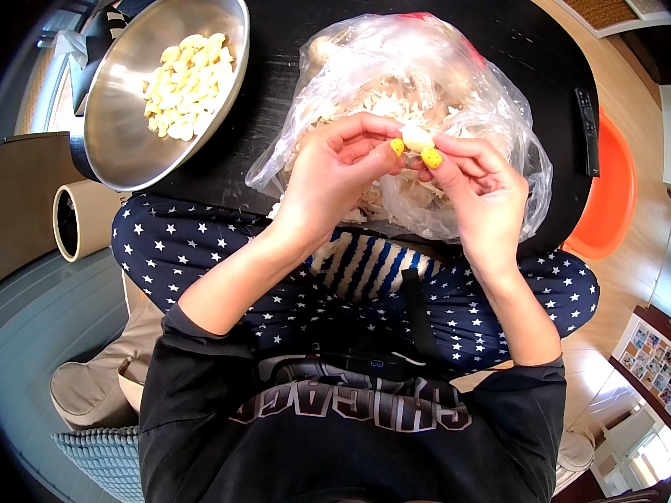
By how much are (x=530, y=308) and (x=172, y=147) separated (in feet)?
1.48

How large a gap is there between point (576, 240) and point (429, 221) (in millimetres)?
490

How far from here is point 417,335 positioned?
357 mm

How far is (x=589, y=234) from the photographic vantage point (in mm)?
412

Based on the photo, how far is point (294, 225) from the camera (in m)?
0.17

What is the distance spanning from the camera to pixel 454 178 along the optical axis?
6.19 inches

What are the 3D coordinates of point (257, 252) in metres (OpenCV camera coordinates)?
(-0.059, 0.000, 0.190)

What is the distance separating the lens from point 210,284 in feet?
0.73

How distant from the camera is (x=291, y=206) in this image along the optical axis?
17.7 cm

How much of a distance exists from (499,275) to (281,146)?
0.631 ft

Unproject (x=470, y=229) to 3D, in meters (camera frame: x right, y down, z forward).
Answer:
(0.094, -0.017, 0.163)

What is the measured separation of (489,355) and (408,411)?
19.1cm

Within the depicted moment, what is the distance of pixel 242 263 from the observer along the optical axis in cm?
20.0

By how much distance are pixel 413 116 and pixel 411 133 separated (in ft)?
0.26

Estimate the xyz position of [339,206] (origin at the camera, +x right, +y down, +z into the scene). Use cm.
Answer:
(0.3, -3.0, 17.1)

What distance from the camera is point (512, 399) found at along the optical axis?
0.655ft

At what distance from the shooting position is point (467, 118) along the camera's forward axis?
0.19 metres

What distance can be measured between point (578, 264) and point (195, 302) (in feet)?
1.62
